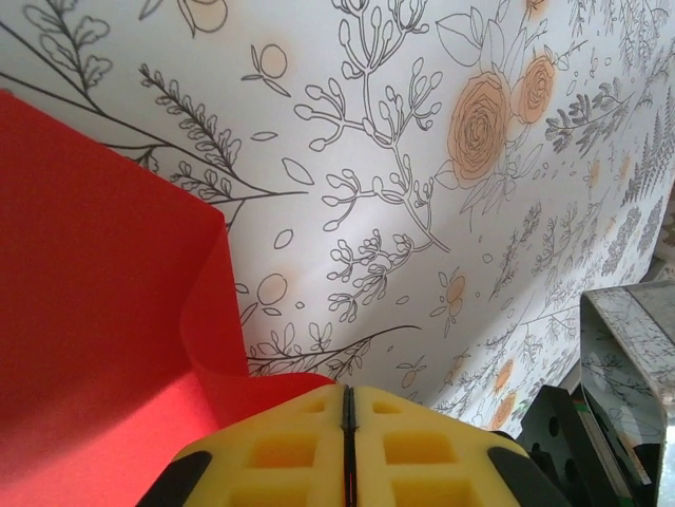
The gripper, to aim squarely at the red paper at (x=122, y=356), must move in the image up.
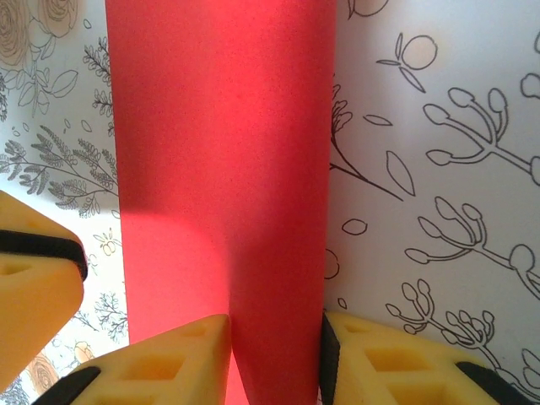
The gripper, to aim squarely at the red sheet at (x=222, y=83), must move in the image up.
